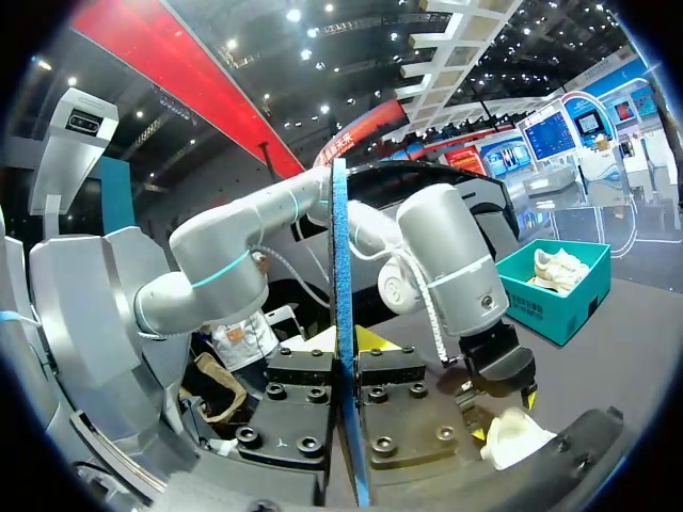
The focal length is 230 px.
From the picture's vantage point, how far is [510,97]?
5.494m

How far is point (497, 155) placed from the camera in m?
5.932

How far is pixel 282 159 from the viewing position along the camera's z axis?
21.098 ft

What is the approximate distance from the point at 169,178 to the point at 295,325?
21.793 ft

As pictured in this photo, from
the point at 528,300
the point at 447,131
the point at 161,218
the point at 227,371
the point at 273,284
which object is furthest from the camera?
the point at 447,131

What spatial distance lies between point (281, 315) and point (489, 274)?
2.191 metres

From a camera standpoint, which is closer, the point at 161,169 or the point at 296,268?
the point at 296,268

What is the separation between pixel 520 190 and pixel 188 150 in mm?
9598

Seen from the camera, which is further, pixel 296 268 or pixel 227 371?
pixel 296 268

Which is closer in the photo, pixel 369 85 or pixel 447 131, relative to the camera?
pixel 369 85

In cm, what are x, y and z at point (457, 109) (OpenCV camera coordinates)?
(405.3, -490.0, 626.2)

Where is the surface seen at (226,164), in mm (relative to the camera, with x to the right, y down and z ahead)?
(-3521, -2452, 5839)

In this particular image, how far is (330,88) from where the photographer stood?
520.3 cm

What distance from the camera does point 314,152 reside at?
6.952 m

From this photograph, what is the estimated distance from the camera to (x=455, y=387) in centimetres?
40.9

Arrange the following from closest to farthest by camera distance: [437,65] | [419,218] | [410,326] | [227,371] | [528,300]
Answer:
1. [419,218]
2. [528,300]
3. [410,326]
4. [227,371]
5. [437,65]

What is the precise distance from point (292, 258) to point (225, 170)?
4.988 meters

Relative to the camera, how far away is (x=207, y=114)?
386.1 centimetres

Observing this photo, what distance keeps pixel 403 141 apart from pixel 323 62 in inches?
145.18

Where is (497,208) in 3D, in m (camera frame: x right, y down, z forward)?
(2.026, -0.498, 2.452)

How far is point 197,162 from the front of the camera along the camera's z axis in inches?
218.94

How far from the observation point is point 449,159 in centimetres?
639.2

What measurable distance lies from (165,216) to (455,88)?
1061.6 centimetres
